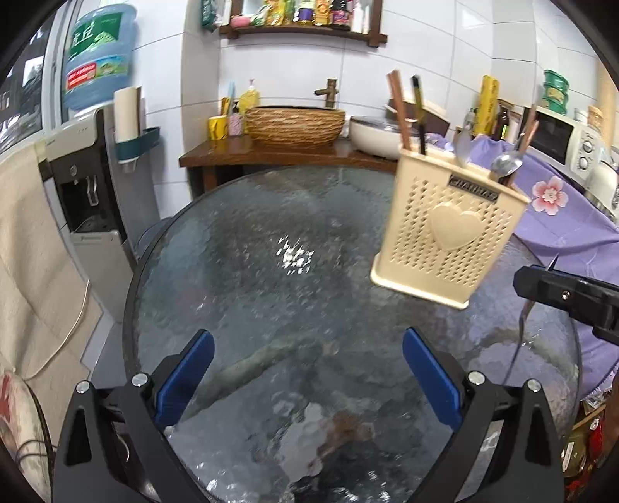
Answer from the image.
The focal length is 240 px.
**Question:** Check whether the distance from the camera to the point at x=116, y=177 is below 29 cm.
[A] No
[B] Yes
**Answer:** A

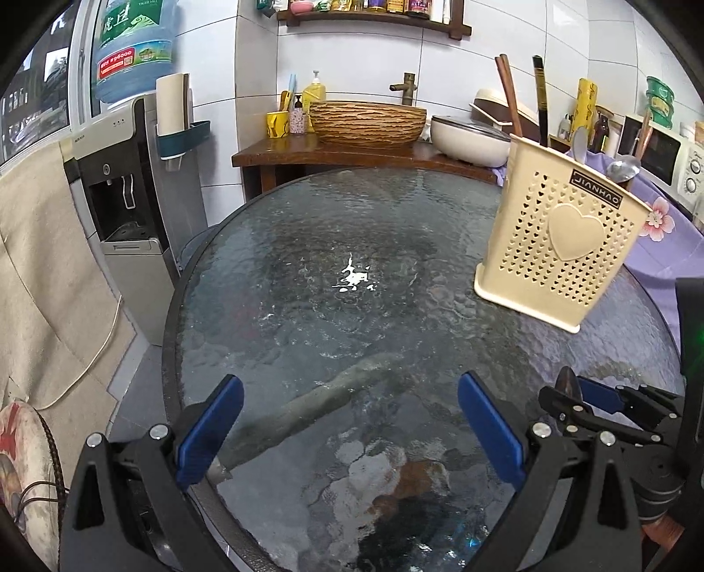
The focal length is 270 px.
**Question:** Check whether the distance from the camera to the point at x=353, y=243 is below 10 cm.
[A] Yes
[B] No
**Answer:** B

